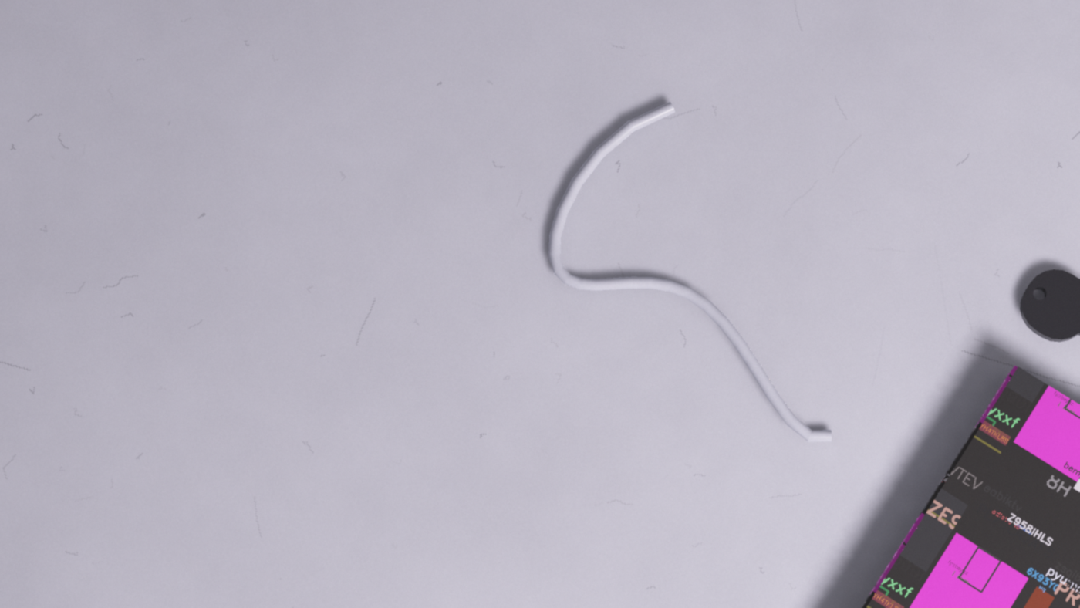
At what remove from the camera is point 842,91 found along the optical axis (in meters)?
0.87

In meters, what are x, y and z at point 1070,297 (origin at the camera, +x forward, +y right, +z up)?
(0.850, 0.159, 0.002)

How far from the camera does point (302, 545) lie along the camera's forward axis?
2.763ft

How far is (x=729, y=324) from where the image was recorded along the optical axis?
850 mm

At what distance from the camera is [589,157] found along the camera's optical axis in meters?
0.86

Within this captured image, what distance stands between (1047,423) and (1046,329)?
3.2 cm

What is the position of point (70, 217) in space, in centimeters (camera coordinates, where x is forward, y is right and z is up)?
(86.5, -14.3, 2.6)

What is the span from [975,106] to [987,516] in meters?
0.13

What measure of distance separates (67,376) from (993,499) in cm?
27.9

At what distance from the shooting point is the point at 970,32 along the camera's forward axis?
87.2 centimetres

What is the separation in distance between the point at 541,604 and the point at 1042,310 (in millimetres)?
174

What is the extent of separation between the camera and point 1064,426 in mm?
831

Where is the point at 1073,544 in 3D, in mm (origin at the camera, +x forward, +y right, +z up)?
(823, 155, -70)

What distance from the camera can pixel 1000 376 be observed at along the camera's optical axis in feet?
2.79

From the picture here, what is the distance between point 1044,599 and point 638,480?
4.87 inches

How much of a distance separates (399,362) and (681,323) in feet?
0.28

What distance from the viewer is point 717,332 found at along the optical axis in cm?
85.3

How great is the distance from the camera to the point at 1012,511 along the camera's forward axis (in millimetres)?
826
